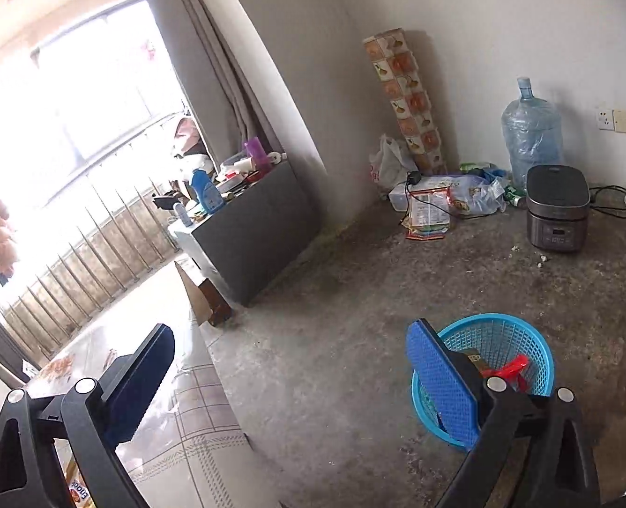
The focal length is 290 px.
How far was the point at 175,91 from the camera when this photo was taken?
2.084 m

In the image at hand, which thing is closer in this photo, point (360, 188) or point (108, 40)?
point (360, 188)

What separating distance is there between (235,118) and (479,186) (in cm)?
120.7

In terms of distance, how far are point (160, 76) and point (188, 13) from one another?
1306mm

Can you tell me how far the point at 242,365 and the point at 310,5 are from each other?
160.3 centimetres

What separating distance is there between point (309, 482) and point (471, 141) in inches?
58.83

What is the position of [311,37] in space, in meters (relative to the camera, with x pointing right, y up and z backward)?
(0.018, 0.996, -1.056)

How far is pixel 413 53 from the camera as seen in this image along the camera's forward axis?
1.084m

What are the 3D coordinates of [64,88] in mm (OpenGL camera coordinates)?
(-2102, 1430, -1453)

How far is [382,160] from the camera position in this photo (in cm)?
128.9

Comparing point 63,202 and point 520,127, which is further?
point 63,202

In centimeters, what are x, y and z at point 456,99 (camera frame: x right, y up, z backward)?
(69.6, 71.8, -109.8)

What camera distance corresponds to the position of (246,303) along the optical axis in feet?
3.974

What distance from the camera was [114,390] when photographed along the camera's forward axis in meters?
0.064

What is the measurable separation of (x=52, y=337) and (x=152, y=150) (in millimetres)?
1921

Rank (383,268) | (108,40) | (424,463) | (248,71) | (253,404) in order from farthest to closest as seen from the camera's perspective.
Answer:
(108,40), (248,71), (383,268), (253,404), (424,463)

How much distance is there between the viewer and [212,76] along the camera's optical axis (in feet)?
3.875

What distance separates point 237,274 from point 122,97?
2087 millimetres

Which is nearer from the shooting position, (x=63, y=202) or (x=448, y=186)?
(x=448, y=186)

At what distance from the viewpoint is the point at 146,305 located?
44.9cm

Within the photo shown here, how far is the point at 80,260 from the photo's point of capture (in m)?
1.792

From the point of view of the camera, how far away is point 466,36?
0.835 metres

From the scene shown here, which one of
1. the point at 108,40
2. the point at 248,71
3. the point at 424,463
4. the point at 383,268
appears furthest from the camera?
the point at 108,40
